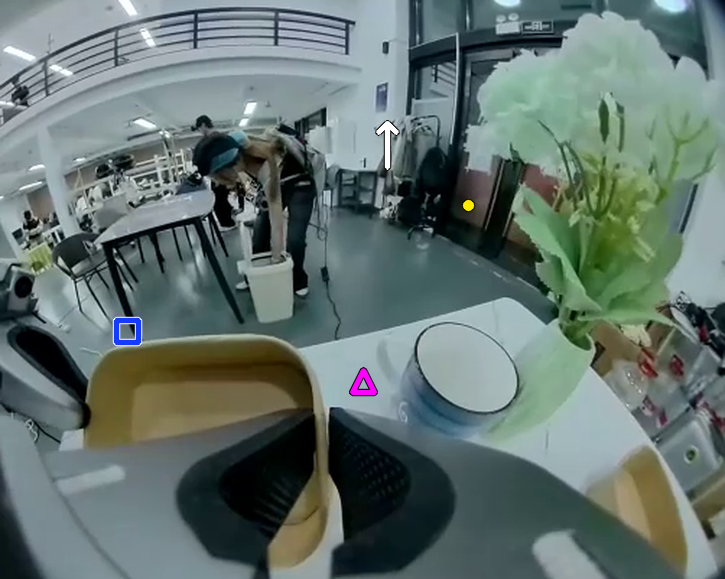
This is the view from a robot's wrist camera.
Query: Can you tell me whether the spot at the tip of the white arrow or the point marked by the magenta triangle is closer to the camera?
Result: The point marked by the magenta triangle
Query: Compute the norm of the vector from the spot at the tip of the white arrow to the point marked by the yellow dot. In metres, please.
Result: 1.79 m
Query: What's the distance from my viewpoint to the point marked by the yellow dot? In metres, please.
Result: 2.69 m
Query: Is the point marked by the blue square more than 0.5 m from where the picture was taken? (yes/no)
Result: Yes
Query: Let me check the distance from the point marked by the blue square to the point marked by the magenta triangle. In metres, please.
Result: 1.90 m
